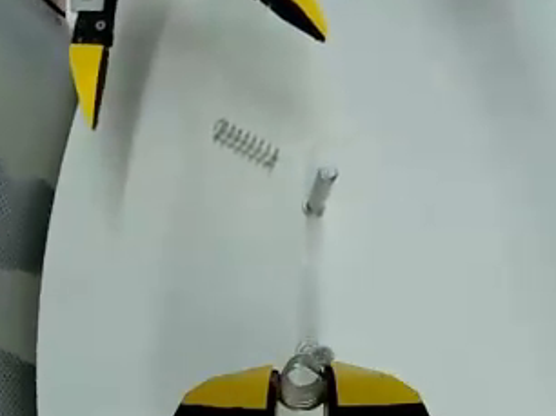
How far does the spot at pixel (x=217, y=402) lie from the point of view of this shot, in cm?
Roughly 9 centimetres.
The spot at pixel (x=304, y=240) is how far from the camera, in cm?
Roughly 26 centimetres.
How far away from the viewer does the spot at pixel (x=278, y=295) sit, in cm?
Roughly 25 centimetres.
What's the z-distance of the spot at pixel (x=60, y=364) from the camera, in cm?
Roughly 22 centimetres.
